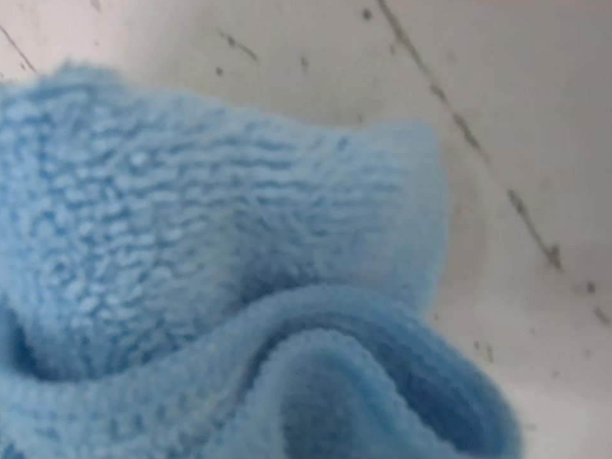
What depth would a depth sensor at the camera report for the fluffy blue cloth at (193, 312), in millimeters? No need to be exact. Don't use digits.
fifty-eight millimetres
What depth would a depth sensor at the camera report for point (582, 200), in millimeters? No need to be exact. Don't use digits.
one hundred fourteen millimetres
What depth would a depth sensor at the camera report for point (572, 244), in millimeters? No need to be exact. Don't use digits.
one hundred sixteen millimetres
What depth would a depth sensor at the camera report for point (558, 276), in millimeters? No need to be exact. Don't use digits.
one hundred eighteen millimetres
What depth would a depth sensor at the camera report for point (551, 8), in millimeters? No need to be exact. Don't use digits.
one hundred five millimetres
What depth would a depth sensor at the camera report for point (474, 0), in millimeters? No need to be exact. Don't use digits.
one hundred four millimetres
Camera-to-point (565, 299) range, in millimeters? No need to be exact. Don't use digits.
one hundred nineteen millimetres
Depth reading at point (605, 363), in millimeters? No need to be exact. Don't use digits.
one hundred twenty-three millimetres
